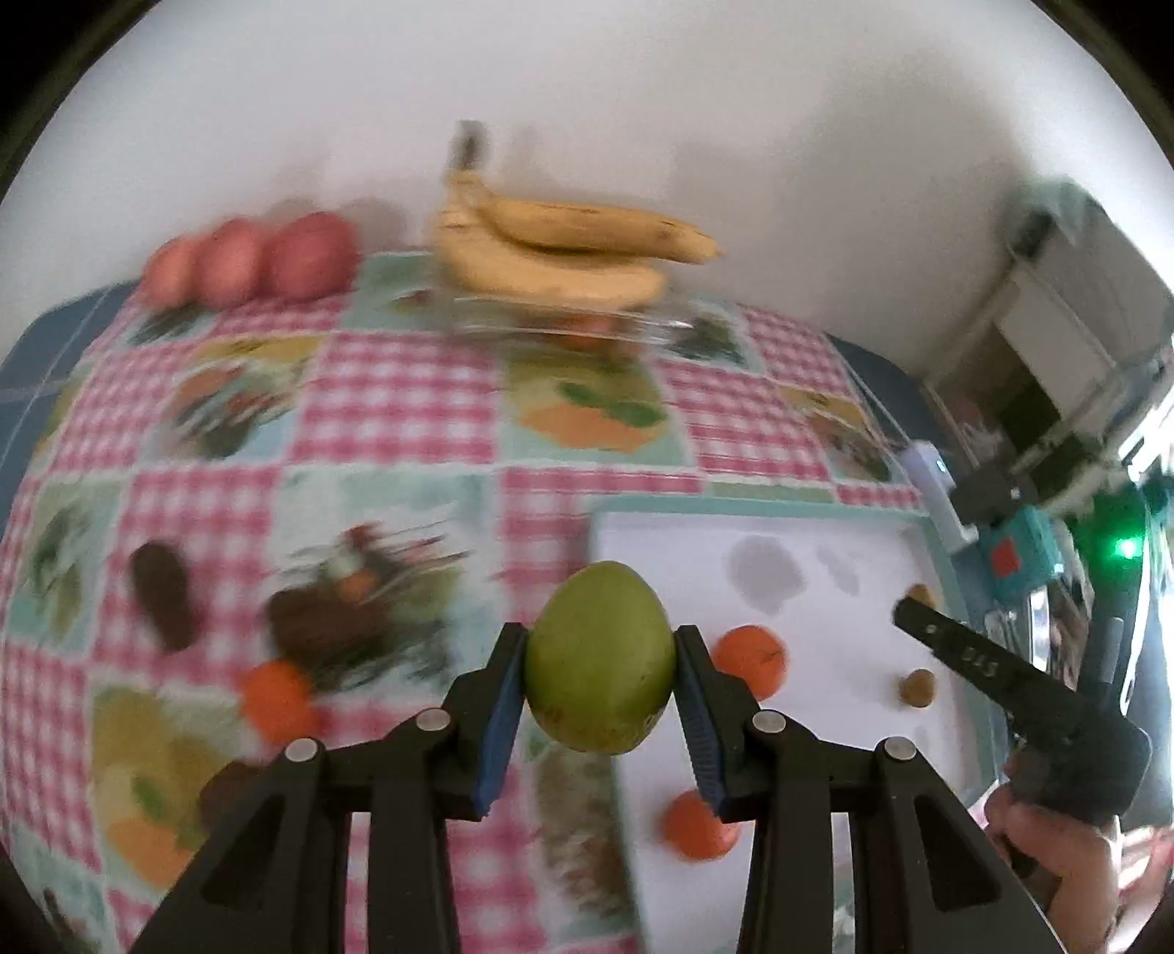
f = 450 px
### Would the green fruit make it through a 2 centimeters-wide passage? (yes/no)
no

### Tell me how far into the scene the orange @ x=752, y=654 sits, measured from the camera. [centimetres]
~18.9 centimeters

